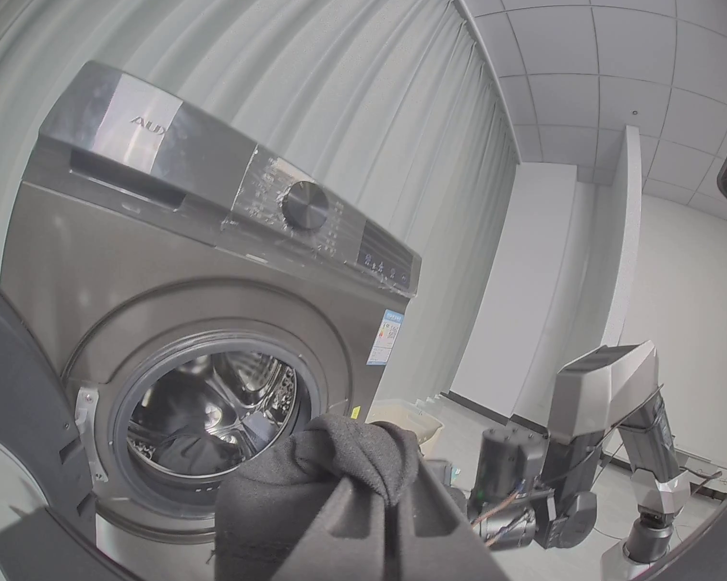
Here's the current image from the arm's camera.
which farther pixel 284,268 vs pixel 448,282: Pixel 448,282
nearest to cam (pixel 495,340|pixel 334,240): Pixel 334,240
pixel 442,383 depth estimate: 2.25 meters
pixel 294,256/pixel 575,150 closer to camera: Pixel 294,256
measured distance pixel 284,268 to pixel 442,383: 2.32 meters
